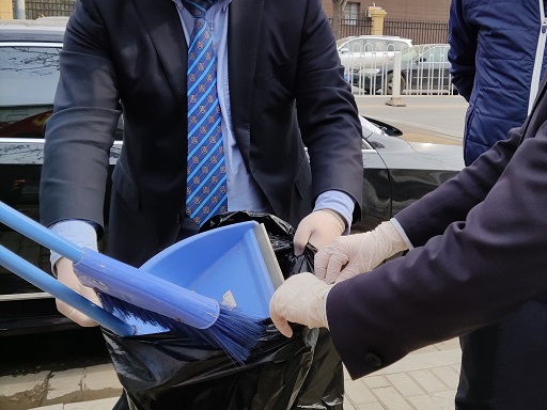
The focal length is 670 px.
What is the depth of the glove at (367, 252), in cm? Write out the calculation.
Opposite edges: (314, 269), (405, 235)
Actual size ~ 16.2 cm
Size in the image = sqrt((405 - 314)**2 + (269 - 235)**2) = 97 px
Distance from the camera = focal length * actual size / size in the image = 670 * 16.2 / 97 = 111.9 cm
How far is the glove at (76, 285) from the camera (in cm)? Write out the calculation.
Opposite edges: (55, 272), (97, 325)
Actual size ~ 11.8 cm
Size in the image = sqrt((97 - 55)**2 + (325 - 272)**2) = 68 px
Distance from the camera = focal length * actual size / size in the image = 670 * 11.8 / 68 = 116.3 cm
